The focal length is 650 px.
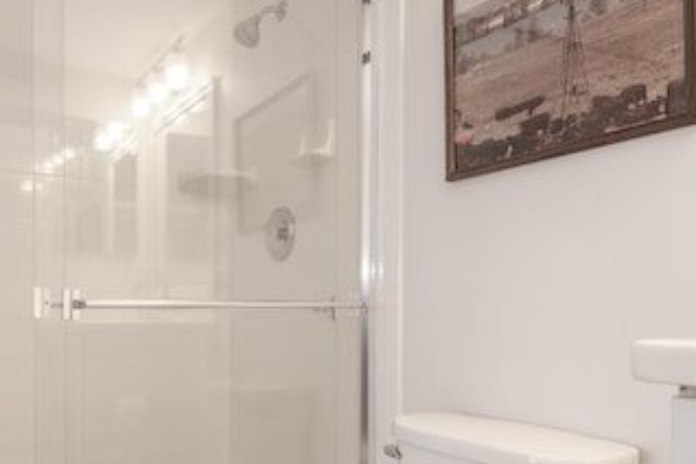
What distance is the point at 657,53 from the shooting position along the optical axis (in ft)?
3.93

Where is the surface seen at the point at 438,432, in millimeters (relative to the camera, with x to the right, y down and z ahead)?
(169, 387, 1231)

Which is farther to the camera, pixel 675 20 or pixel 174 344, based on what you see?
pixel 174 344

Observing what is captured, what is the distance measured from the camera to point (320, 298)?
179cm

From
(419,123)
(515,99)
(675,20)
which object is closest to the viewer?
(675,20)

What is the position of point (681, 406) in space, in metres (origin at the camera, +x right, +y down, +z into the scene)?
(0.29, 0.16, 0.59)

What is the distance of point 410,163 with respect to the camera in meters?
1.72

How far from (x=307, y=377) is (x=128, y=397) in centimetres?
50

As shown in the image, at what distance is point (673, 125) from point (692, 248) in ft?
0.67

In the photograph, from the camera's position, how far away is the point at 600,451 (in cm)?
111

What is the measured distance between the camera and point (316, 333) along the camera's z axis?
5.86 ft

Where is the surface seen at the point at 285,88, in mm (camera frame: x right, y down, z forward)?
(-184, -387, 1841)

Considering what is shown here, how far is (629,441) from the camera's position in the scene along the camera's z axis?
1.17m

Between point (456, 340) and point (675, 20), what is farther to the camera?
point (456, 340)

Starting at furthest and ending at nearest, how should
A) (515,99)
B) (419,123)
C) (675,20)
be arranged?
(419,123) > (515,99) > (675,20)

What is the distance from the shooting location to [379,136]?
1828 millimetres

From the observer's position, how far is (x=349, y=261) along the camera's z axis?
1827 mm

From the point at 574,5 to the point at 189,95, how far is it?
921mm

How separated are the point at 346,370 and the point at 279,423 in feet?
0.79

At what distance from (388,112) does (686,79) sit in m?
0.78

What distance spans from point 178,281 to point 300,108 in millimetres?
600

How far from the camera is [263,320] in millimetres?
1734

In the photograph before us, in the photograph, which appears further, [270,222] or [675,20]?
[270,222]
